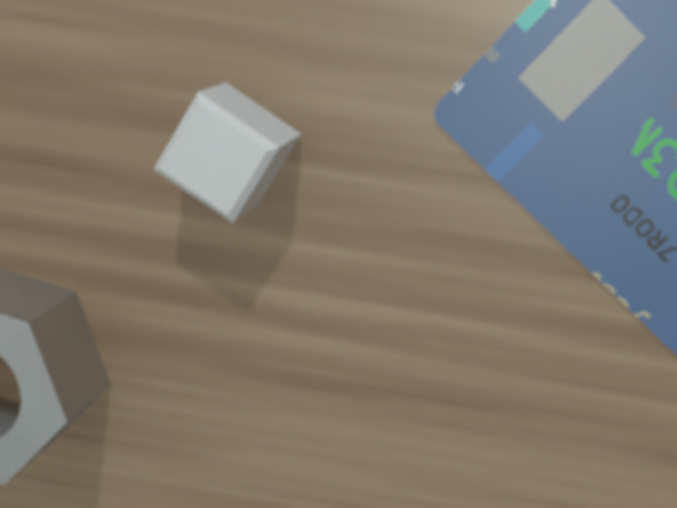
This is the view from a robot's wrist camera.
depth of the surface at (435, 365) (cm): 22
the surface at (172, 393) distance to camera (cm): 23
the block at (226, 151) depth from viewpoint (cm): 19
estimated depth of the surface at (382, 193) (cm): 21
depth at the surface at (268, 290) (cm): 22
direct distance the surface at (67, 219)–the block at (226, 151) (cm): 5
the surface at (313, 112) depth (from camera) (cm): 21
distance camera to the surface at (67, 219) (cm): 23
